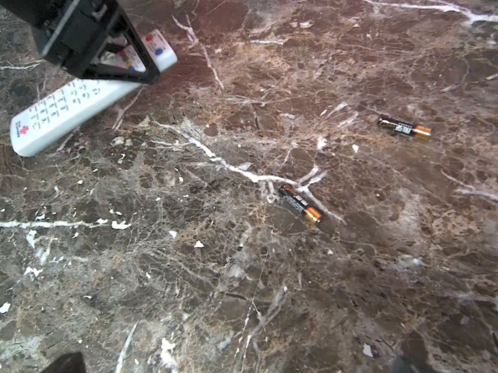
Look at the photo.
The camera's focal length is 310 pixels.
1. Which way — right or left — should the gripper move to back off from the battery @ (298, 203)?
left
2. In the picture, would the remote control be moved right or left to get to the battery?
right
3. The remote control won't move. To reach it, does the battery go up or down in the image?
up
